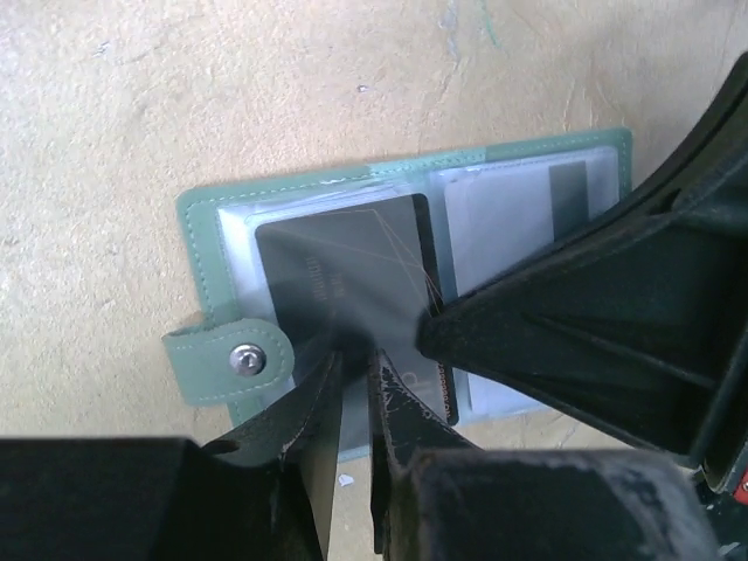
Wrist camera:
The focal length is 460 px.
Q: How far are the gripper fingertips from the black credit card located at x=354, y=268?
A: 0.030 m
